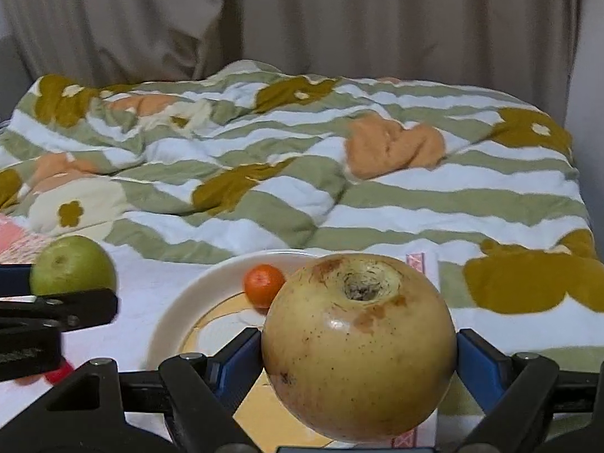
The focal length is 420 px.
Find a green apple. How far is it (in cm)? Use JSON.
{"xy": [70, 264], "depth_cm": 18.1}
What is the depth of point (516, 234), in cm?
67.0
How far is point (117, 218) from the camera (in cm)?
76.3
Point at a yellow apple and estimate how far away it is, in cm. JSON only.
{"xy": [357, 342], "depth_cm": 11.0}
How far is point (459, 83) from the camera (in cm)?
131.7
